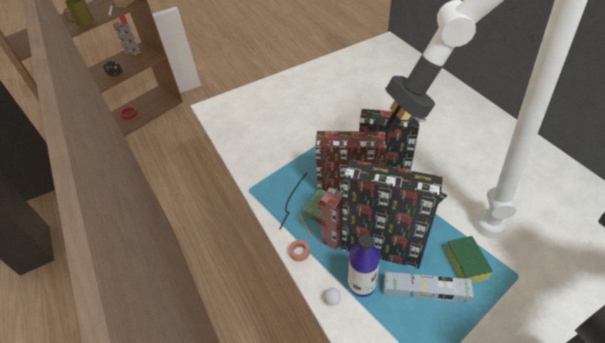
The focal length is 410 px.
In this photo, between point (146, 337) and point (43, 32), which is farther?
point (43, 32)

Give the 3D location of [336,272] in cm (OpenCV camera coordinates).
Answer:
(8.3, 24.8, 100.8)

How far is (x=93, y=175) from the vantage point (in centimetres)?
56.8

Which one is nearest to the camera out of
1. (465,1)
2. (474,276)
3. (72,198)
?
(72,198)

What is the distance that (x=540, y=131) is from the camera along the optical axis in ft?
4.148

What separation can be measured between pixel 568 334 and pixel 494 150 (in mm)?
552

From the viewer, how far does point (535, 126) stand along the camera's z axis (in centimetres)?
77.9

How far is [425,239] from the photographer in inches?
35.57

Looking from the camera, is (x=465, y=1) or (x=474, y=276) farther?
(x=474, y=276)

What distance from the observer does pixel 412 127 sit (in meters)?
1.036

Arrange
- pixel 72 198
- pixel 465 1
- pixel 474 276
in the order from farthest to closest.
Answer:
pixel 474 276, pixel 465 1, pixel 72 198

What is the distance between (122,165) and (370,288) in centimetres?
65.0

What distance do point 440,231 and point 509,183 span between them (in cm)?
22.8

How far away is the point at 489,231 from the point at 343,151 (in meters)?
0.413

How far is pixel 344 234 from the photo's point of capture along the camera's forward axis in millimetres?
990

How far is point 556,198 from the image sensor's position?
111.3 cm

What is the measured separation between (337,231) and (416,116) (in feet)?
1.179

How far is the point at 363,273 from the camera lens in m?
0.875

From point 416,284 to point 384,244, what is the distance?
0.111 metres

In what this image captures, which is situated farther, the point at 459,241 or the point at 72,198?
the point at 459,241

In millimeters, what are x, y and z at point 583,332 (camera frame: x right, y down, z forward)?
(367, 210, 535)

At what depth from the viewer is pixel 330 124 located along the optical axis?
4.494ft

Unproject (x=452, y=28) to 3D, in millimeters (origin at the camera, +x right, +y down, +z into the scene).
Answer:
(249, -237, 680)
